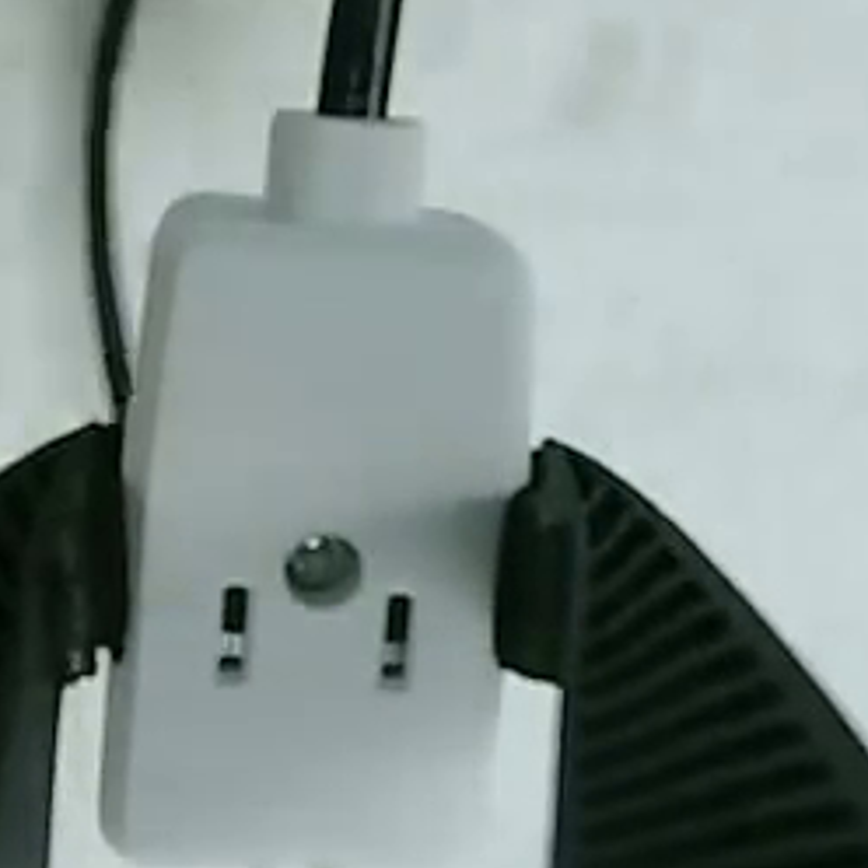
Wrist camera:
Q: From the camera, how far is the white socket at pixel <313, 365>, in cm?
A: 12.5
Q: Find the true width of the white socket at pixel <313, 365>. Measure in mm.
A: 30
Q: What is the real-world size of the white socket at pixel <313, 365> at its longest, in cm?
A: 6.0
